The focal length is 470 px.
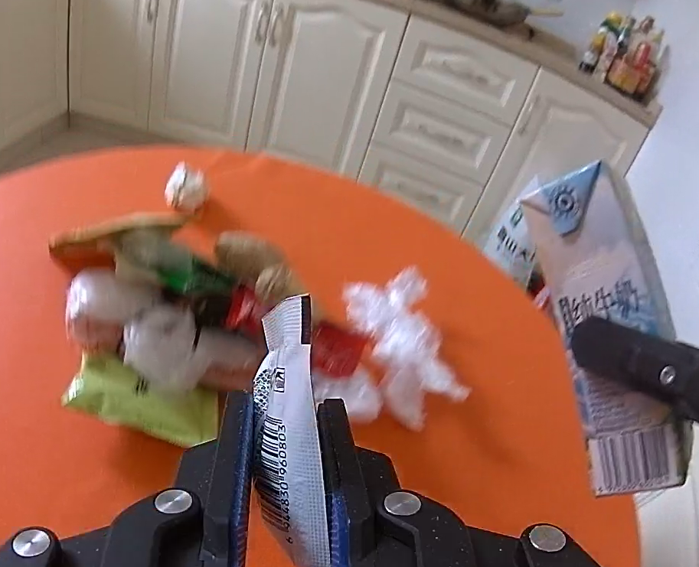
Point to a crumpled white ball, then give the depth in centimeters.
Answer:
[184, 188], 36.0 centimeters

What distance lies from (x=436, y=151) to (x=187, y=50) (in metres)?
0.88

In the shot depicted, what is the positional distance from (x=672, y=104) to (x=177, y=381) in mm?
1522

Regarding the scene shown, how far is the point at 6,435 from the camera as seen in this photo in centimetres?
19.1

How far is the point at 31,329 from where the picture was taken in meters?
0.24

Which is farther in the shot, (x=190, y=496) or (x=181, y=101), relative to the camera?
(x=181, y=101)

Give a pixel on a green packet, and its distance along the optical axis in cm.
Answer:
(135,399), 22.9 cm

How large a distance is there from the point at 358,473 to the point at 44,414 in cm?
20.3

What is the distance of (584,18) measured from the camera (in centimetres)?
153.6

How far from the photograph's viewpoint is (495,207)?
156.0 centimetres

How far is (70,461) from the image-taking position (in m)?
0.20

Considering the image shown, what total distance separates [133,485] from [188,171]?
0.27 m

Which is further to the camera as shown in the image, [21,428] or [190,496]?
[21,428]

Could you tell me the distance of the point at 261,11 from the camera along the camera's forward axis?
1285 millimetres

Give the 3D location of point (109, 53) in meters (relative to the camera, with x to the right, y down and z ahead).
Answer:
(-0.843, -0.846, 1.433)

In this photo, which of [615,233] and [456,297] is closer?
[615,233]

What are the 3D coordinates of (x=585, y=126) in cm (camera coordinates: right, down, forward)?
(74.8, -48.1, 131.1)

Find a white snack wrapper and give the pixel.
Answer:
[289,444]

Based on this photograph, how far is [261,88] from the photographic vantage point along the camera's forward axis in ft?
4.77

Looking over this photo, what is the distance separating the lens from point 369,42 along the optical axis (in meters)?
1.30
